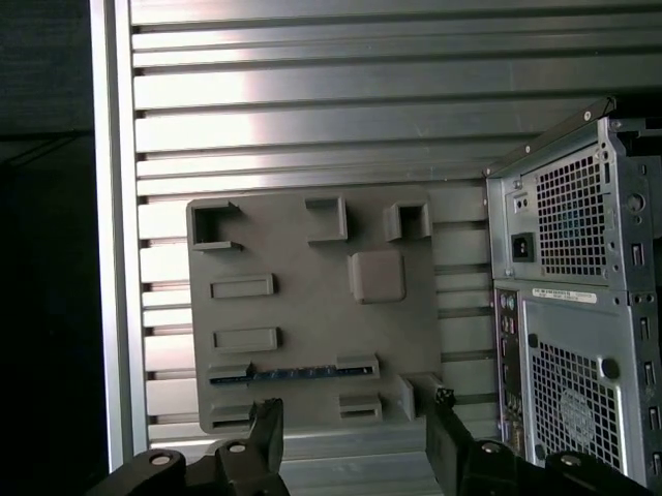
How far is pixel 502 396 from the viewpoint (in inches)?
14.06

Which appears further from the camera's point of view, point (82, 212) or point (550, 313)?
point (82, 212)

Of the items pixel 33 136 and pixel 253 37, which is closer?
pixel 253 37

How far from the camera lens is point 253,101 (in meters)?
0.38

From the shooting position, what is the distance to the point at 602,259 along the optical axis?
23.8 cm

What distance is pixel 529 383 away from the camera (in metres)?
0.31

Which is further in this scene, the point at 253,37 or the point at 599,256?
the point at 253,37

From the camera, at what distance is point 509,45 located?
1.252ft

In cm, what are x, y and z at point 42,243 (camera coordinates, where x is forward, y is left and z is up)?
(120.7, 85.3, 3.1)

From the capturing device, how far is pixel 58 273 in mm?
1205

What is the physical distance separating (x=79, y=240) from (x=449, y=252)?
1.19 metres

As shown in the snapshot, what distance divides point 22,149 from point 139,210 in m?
1.08

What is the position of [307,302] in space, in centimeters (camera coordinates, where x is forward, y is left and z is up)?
(36.4, 1.9, -4.3)

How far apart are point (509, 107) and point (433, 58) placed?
8.4 centimetres

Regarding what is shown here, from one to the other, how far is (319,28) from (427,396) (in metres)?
0.34

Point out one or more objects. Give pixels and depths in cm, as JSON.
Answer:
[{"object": "grey fixture plate", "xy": [300, 310], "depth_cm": 36.4}]

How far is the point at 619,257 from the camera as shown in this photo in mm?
208

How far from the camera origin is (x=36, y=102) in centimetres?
123.7
